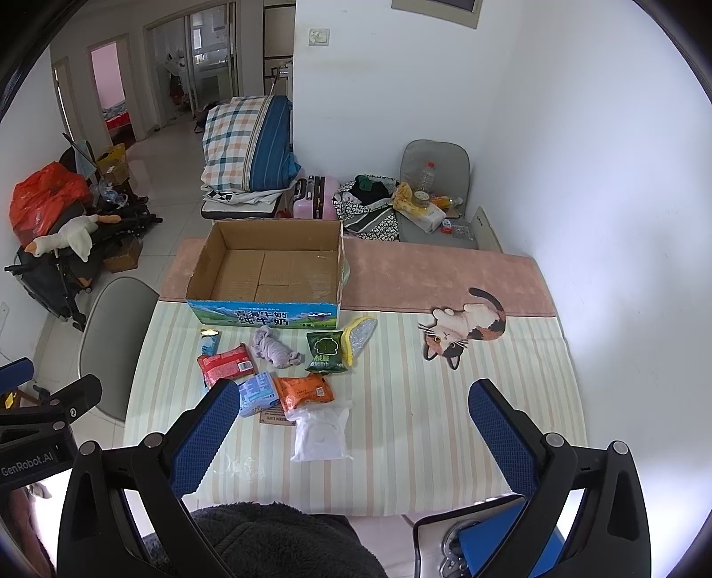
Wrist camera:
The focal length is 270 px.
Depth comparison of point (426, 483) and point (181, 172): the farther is point (181, 172).
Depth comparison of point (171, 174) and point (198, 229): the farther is point (171, 174).
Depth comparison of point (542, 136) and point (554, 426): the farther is point (542, 136).
